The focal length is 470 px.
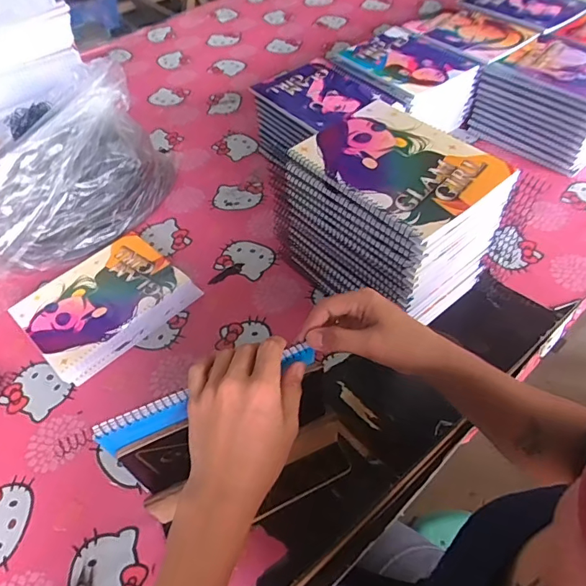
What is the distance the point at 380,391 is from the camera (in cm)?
56.4

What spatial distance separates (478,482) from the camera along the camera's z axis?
138.5 cm

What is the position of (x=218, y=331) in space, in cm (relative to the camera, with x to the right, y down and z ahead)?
(-9.8, 5.0, 61.8)

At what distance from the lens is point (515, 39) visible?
87.0 centimetres

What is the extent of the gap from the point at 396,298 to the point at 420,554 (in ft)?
1.139

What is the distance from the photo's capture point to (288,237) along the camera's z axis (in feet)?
2.100

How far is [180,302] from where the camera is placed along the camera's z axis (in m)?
0.642

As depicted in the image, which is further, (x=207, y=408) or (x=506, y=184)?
(x=506, y=184)

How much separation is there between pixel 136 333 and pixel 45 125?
1.030 ft

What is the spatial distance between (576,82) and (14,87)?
938mm

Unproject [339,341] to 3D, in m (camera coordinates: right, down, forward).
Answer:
(0.040, 0.042, 0.400)

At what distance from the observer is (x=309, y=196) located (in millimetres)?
535

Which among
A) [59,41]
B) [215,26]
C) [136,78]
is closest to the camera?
[59,41]

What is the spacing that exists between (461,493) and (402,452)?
3.413ft

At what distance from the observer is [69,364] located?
570mm

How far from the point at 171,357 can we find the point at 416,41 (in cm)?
72.7

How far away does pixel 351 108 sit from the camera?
2.382ft

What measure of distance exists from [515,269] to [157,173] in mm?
567

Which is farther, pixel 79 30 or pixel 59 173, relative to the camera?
pixel 79 30

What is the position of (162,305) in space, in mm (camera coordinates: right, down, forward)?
(-175, 16, 628)

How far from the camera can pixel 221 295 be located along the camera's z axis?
25.89 inches

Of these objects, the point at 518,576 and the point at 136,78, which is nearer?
the point at 518,576

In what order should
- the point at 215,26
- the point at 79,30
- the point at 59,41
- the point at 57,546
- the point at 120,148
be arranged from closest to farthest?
1. the point at 57,546
2. the point at 120,148
3. the point at 59,41
4. the point at 215,26
5. the point at 79,30
